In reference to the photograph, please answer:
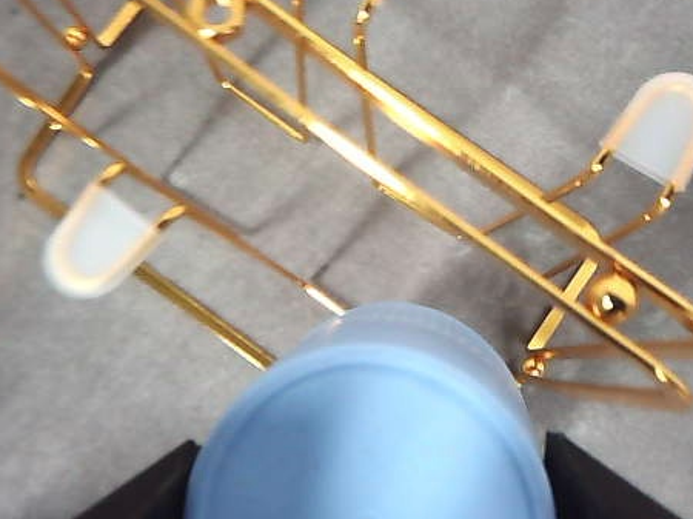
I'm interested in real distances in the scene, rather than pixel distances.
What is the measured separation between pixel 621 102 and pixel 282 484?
252 mm

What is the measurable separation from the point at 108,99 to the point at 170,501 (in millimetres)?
248

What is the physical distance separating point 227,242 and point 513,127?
13.3 centimetres

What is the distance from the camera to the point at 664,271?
11.38 inches

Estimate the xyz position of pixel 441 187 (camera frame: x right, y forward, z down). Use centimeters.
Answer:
(4.1, 30.0, -3.1)

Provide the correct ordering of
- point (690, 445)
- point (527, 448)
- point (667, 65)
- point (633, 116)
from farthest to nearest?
1. point (667, 65)
2. point (690, 445)
3. point (633, 116)
4. point (527, 448)

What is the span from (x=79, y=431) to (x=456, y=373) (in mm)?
234

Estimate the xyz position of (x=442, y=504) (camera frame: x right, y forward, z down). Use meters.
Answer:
(0.015, 0.106, 0.038)

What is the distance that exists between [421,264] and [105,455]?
0.512 feet

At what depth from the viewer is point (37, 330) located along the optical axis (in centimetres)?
30.2

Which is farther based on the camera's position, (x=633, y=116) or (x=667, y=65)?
(x=667, y=65)

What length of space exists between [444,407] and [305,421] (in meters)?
0.02

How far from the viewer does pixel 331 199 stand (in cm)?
30.3

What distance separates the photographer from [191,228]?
0.996 feet

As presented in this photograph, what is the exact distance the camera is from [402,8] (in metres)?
0.31

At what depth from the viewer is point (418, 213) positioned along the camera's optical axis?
0.982 feet

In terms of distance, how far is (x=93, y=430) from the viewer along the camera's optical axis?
0.29 metres

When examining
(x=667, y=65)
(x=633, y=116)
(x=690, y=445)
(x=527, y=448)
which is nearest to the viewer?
(x=527, y=448)

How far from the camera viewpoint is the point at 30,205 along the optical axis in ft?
1.01

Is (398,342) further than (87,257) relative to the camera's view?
No

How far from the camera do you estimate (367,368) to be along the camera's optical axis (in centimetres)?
11.0

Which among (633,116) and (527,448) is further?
(633,116)

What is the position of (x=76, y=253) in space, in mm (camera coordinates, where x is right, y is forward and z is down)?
(-61, 159, -1)
